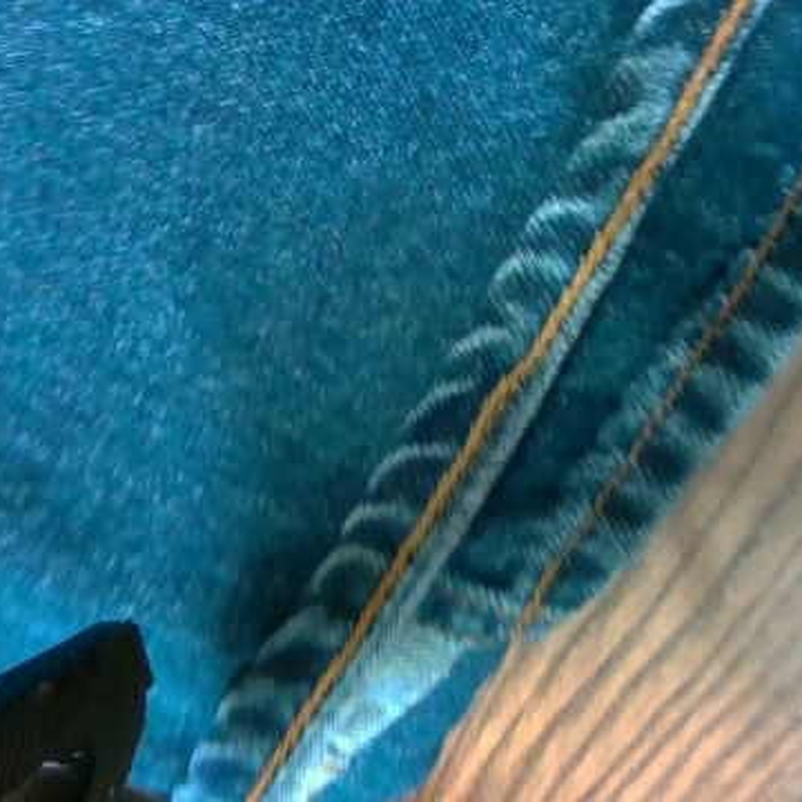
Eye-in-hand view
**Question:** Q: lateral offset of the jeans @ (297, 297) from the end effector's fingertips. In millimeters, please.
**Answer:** For the fingers to line up with the jeans @ (297, 297), the hand should shift 29mm left.

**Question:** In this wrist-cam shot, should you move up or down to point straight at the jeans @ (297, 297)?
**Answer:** Per the wrist feed, pointing the jaws at the jeans @ (297, 297) needs a move up.

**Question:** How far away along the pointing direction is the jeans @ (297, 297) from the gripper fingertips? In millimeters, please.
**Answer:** The gripper's remaining advance to be level with the jeans @ (297, 297) is 37mm.

